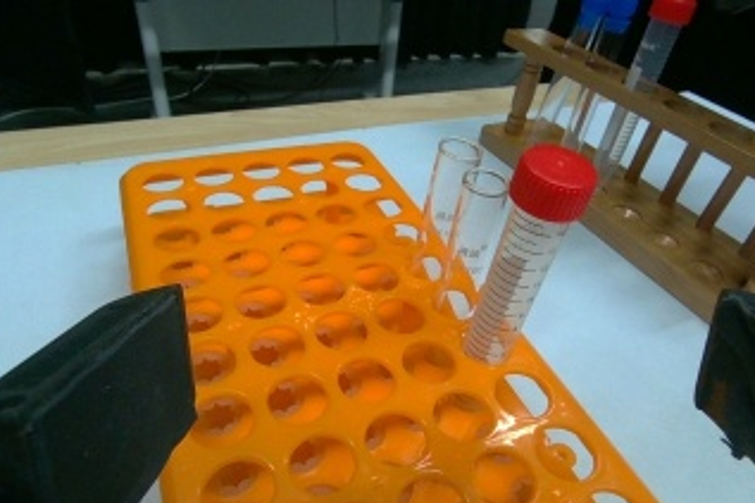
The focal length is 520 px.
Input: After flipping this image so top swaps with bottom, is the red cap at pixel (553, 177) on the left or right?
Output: right
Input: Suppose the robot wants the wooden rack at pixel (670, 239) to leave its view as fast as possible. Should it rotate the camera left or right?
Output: left
